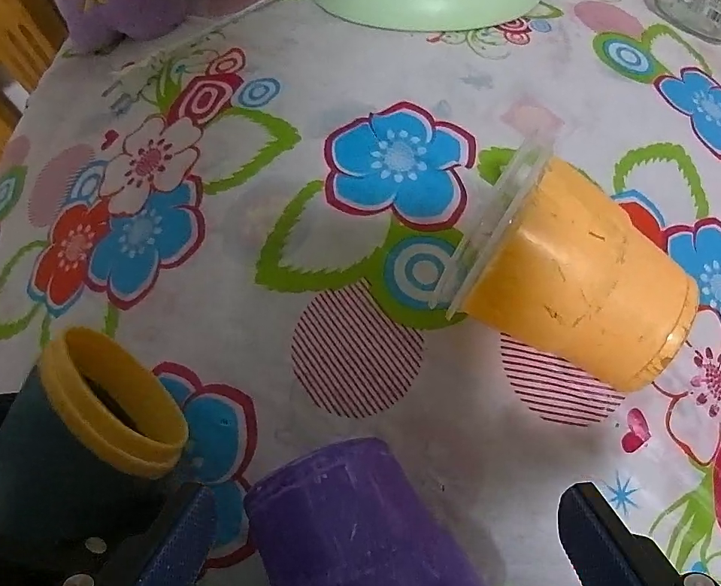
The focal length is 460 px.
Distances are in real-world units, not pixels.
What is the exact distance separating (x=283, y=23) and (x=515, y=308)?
0.274 m

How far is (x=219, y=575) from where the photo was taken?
154mm

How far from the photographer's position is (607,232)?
0.421 feet

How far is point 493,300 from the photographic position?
140mm

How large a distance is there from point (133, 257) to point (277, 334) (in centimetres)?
9.6

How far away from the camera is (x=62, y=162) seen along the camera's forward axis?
0.268m

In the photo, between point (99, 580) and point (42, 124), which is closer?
point (99, 580)

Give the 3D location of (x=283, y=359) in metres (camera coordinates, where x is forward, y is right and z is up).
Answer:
(0.188, -0.032, -0.027)

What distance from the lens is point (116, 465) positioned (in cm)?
12.3

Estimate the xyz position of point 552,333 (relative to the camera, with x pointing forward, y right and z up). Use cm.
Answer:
(13.9, 6.1, -1.2)

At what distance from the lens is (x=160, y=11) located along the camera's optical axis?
11.80 inches

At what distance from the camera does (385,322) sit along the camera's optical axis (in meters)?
0.189

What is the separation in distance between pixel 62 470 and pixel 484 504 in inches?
5.86

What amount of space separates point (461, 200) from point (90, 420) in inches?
6.93

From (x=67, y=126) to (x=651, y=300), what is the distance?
1.236 ft

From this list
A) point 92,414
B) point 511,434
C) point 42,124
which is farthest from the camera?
point 42,124

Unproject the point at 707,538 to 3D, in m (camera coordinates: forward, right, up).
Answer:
(0.132, 0.146, -0.097)

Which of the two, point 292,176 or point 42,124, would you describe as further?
point 42,124

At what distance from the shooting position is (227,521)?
0.163 meters

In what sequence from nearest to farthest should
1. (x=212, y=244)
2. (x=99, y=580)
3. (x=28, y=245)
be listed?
(x=99, y=580), (x=212, y=244), (x=28, y=245)

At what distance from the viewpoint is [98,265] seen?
22.4 centimetres

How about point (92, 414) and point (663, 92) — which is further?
point (663, 92)

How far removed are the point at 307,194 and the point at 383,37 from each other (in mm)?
136
